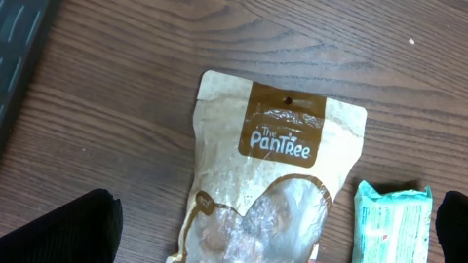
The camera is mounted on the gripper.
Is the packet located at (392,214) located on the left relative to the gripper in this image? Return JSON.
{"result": false}
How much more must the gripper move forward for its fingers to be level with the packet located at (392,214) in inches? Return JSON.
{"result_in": 5.6}
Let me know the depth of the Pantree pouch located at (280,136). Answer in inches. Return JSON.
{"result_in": 10.6}
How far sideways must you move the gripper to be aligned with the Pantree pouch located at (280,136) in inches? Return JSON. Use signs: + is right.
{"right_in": 0.4}
